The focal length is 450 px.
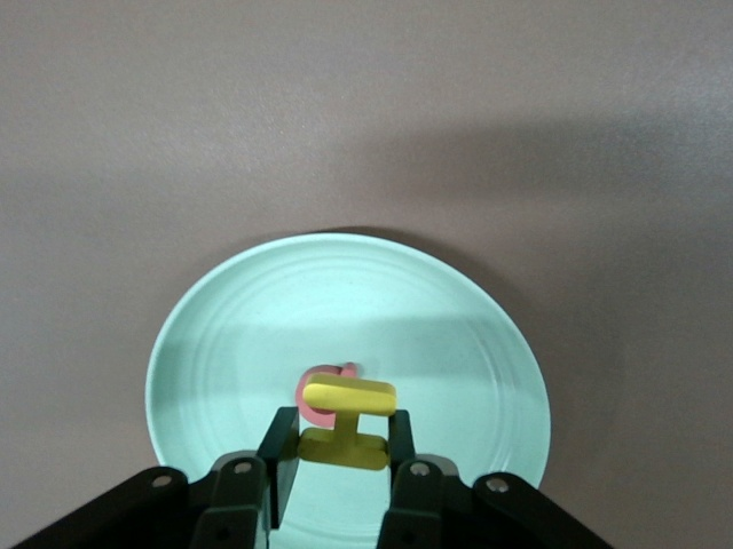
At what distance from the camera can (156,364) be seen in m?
0.219

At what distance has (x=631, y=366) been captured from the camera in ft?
0.724

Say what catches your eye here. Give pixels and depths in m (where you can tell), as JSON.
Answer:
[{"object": "small red letter", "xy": [304, 408]}, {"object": "flat yellow toy letter", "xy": [349, 400], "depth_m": 0.144}]

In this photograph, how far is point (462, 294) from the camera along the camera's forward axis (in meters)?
0.200

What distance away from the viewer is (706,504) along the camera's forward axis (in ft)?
0.776

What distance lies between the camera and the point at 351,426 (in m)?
0.147

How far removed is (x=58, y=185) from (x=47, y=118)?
3.3cm

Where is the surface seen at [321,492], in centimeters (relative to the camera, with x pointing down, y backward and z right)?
(12.2, -25.3, -2.8)

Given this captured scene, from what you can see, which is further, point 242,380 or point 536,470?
point 242,380

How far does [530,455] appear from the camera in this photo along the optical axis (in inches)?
8.45

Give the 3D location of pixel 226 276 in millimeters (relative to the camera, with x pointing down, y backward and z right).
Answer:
(-1, -207, -67)

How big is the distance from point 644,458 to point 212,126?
27.8cm

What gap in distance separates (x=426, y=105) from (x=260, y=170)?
84mm

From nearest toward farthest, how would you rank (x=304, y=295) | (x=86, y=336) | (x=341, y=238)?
(x=341, y=238) → (x=304, y=295) → (x=86, y=336)

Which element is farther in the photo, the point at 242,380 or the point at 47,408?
the point at 47,408

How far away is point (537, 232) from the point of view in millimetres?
208

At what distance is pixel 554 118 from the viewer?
19.4 centimetres

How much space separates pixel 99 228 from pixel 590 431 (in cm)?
28.0
